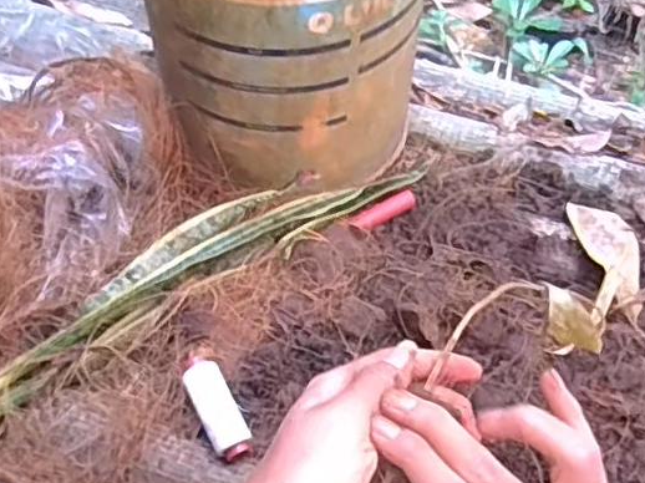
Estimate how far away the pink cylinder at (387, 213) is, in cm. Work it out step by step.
Endpoints: (352, 227), (415, 196)
True size ≈ 4.7 cm
Size in pixels = √((415 - 352)² + (227 - 196)²) = 70 px
Focal length ≈ 750 px
Distance from the camera = focal length × true size / size in pixels = 750 × 4.7 / 70 = 50.4 cm
